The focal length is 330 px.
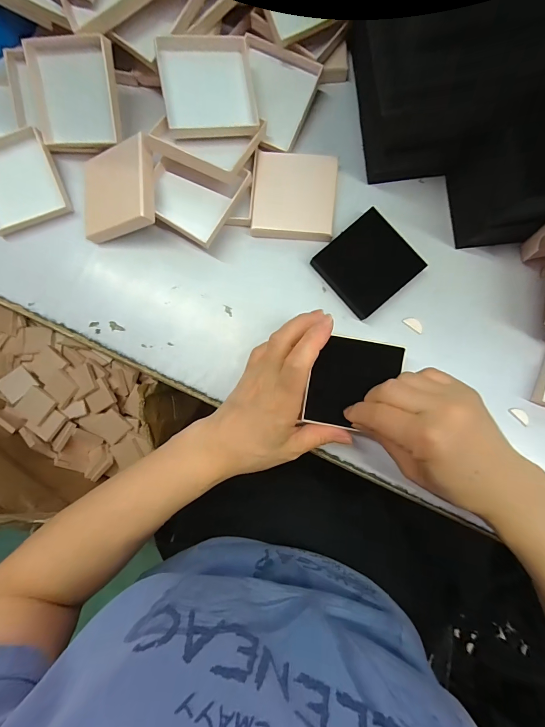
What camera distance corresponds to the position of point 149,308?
12.31 inches

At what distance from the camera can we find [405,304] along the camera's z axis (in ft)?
0.982

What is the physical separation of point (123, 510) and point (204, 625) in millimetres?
102

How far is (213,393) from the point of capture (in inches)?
11.89

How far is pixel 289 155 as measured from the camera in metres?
0.303

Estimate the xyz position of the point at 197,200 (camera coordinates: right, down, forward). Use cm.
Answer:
(-6.6, -14.5, 29.3)

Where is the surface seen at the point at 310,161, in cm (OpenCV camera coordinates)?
(3.5, -18.5, 30.2)

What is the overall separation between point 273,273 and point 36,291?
23.2 centimetres

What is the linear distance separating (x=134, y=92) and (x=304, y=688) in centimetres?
48.3

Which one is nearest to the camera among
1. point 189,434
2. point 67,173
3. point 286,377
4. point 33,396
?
point 286,377

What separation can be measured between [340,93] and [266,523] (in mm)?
436

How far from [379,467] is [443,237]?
0.719ft

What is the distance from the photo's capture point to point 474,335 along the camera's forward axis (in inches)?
11.77

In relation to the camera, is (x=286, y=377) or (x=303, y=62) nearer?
(x=286, y=377)

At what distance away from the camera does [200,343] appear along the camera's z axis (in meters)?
0.307

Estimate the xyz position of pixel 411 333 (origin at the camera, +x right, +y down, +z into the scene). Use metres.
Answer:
(0.126, -0.028, 0.298)

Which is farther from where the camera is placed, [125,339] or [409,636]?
[125,339]

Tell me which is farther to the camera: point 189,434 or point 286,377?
point 189,434

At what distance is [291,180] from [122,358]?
0.749 ft

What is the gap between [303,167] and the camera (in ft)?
0.996

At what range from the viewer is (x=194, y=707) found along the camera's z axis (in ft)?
0.476

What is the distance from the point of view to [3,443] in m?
0.839

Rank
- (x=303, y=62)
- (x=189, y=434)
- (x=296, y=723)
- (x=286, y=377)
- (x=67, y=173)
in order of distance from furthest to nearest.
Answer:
(x=67, y=173), (x=303, y=62), (x=189, y=434), (x=286, y=377), (x=296, y=723)
